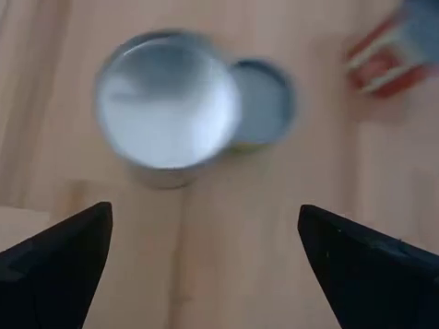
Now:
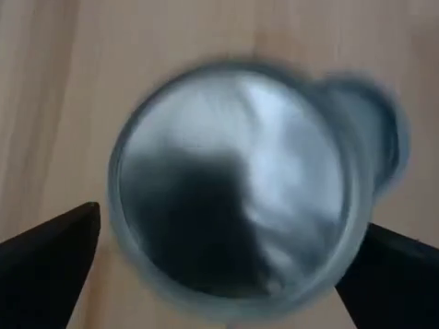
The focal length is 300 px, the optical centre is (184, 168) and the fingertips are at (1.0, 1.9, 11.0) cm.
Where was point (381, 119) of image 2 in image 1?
[278, 89]
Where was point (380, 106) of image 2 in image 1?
[275, 78]
